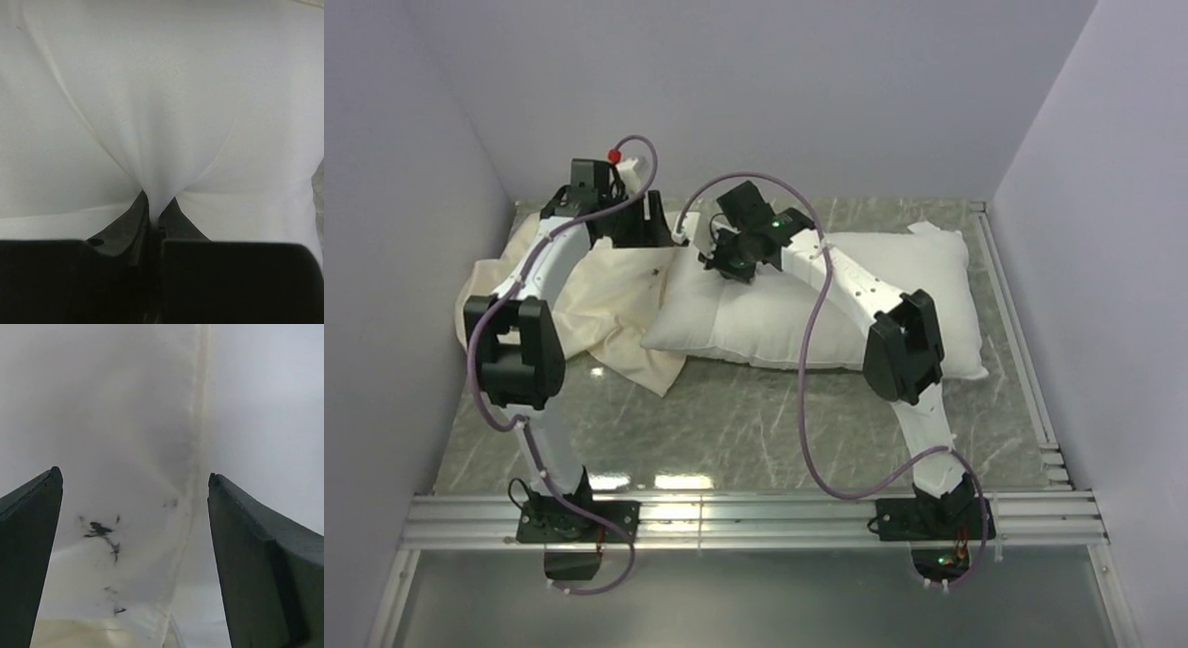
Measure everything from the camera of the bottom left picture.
The lateral offset of the stitched hem @ 204,350 from the gripper fingertips is 0.031 m right.
Only counting the approach direction, the stitched hem @ 204,350 is forward of the fingertip plane by 0.059 m.
